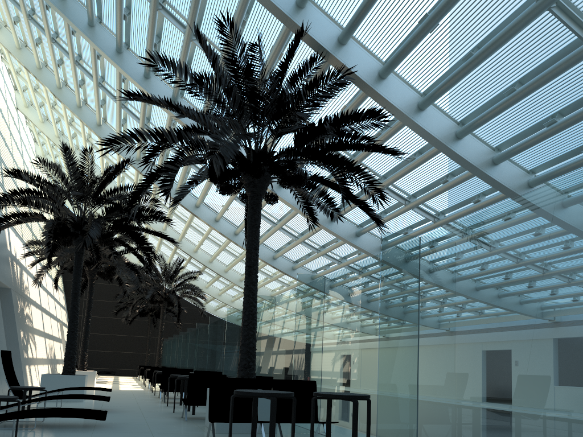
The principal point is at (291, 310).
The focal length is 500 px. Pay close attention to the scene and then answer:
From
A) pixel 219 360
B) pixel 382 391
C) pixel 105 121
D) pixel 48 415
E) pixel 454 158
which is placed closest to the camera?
pixel 48 415

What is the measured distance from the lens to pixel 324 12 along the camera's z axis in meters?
9.10

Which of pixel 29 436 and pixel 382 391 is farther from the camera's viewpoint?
pixel 29 436

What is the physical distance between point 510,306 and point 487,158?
660 centimetres

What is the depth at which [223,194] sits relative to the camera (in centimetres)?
912

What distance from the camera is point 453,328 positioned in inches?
201

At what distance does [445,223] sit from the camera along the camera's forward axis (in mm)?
12877

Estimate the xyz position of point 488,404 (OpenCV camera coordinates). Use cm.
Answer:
(180, 86, 455)

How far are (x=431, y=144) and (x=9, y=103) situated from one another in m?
20.3

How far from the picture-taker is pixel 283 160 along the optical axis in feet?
28.5

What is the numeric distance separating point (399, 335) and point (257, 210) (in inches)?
165

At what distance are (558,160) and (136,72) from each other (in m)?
11.1

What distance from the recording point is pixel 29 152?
26775 millimetres

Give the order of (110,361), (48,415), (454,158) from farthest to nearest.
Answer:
(110,361) > (454,158) > (48,415)

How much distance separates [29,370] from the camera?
1713cm

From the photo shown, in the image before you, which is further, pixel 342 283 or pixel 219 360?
pixel 219 360

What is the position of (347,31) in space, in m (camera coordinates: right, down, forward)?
(0.99, -4.92, 8.74)

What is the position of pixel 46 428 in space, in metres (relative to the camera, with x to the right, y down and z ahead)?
(-3.65, 1.75, 7.39)

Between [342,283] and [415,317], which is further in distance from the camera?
[342,283]

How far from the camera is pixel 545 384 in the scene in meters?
3.96

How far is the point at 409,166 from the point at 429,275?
6466 mm

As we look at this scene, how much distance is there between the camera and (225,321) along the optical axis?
16.3 m

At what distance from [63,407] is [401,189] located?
9631 mm
